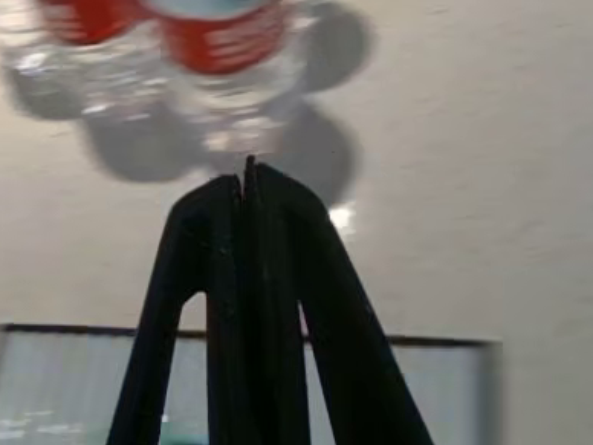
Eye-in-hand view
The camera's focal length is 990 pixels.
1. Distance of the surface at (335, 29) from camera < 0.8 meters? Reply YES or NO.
YES
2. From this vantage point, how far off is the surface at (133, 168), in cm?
49.0 centimeters
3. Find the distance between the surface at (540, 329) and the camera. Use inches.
16.4 inches
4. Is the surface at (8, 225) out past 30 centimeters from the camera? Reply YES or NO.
YES
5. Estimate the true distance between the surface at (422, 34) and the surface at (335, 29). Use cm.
4.5 centimeters
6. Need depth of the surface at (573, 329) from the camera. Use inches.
16.3 inches
